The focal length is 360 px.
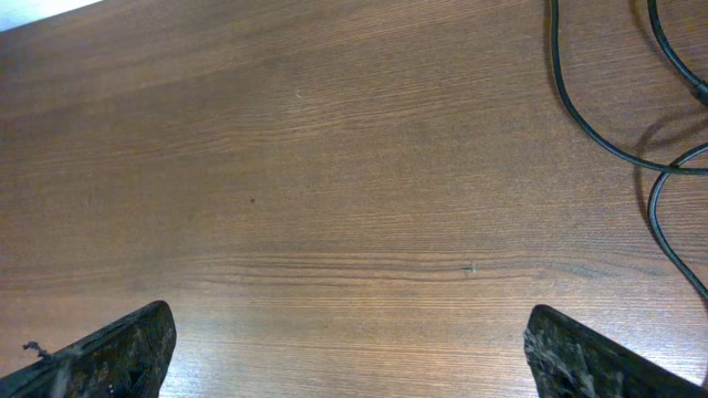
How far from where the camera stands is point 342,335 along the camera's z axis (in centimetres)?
39.0

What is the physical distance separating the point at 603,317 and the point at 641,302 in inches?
1.32

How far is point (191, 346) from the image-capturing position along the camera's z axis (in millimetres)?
443

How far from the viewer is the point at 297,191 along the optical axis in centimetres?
41.6

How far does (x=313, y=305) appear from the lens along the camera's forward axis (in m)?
0.401

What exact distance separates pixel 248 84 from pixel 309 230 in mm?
198

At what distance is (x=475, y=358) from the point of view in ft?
1.152

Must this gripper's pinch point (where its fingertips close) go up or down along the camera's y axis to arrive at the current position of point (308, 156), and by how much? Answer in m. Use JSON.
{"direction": "up", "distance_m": 0.082}

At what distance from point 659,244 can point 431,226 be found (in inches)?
7.79

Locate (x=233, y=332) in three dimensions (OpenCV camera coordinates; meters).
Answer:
(-0.140, 0.161, 0.428)

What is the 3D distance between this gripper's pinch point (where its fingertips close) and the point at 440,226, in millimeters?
288

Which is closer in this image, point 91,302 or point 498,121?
point 498,121

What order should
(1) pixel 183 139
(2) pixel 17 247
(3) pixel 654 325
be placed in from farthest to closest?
1. (2) pixel 17 247
2. (1) pixel 183 139
3. (3) pixel 654 325

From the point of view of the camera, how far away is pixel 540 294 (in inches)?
13.32

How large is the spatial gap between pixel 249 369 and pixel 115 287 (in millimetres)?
224

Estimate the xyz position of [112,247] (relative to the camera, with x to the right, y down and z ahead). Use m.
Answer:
(-0.327, 0.068, 0.488)

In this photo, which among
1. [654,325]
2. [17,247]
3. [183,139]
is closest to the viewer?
[654,325]

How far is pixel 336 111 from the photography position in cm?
40.8

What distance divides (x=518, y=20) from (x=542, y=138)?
0.123 m

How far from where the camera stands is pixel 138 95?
492 mm

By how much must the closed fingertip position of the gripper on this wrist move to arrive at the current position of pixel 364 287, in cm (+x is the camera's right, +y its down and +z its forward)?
(1.4, 6.2, 29.2)

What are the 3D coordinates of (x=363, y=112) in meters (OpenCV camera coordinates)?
(0.014, -0.095, 0.399)

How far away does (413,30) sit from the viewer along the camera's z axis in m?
0.389

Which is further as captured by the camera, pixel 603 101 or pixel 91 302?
pixel 91 302

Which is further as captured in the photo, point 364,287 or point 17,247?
point 17,247

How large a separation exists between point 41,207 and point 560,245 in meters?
0.688

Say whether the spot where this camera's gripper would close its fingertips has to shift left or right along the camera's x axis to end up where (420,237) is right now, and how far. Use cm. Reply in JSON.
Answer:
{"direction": "right", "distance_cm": 7.2}
